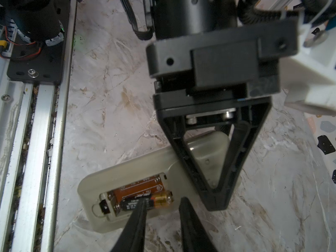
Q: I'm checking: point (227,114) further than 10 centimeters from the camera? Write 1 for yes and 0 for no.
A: 0
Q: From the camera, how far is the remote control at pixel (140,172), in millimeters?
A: Depth: 109 millimeters.
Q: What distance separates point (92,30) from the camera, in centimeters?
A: Point (92,30) sits about 30.4 centimeters away.
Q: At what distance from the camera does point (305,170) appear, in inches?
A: Around 16.5 inches.
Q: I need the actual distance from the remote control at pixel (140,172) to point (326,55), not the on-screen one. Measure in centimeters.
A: Looks like 14.5 centimeters.
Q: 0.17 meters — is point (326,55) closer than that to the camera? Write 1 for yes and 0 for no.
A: 1
